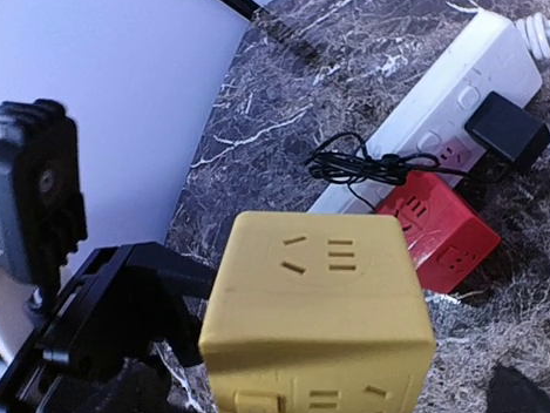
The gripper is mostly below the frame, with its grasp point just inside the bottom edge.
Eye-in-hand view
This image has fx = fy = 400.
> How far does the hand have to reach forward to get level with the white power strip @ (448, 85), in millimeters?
About 190 millimeters.
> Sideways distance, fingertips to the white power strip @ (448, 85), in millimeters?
Something like 74 millimeters to the right.
